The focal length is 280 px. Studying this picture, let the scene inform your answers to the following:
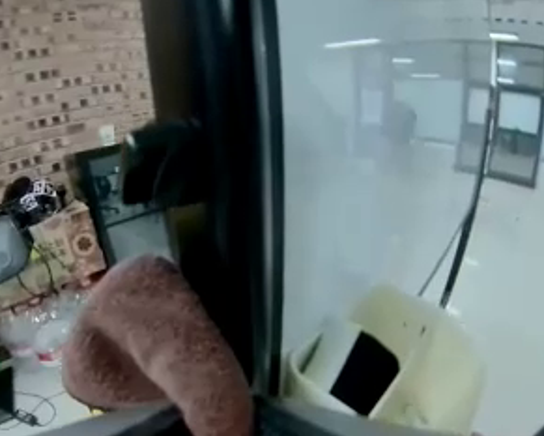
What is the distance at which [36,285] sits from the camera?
861 millimetres

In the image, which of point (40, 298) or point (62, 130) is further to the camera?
point (62, 130)

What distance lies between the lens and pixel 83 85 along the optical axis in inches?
47.17

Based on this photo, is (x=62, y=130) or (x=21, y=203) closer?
(x=21, y=203)

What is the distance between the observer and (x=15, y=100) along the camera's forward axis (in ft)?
3.161

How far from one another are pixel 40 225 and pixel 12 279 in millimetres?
246

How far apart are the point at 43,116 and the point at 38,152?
0.177 m

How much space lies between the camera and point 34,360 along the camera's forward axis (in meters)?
0.959

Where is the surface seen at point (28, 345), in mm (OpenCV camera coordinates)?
(-1065, 543, 881)

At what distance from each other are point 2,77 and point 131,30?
719 millimetres

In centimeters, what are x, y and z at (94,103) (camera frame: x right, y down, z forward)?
(-87.8, -62.7, 126.1)

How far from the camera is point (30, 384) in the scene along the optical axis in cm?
90.4

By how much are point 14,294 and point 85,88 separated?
1.058 meters

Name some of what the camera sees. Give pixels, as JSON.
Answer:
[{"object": "rust-coloured cloth", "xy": [156, 348]}]

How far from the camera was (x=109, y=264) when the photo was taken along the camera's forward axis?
1096 millimetres

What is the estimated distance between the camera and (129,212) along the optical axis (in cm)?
114.1

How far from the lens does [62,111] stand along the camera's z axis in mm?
1146
